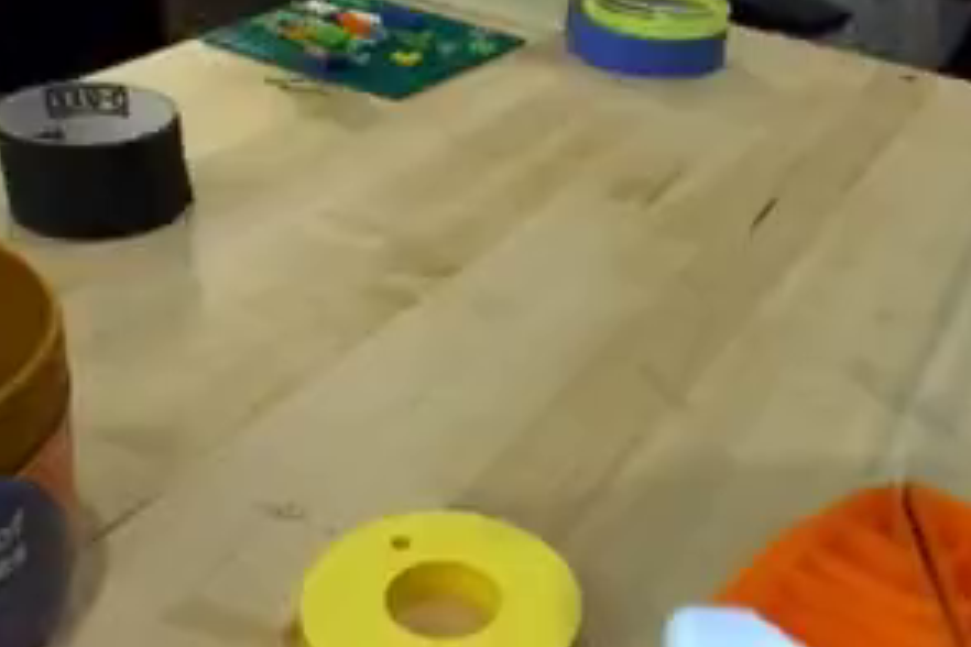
1. Is the breadth of the black tape roll smaller than 10 cm?
Yep
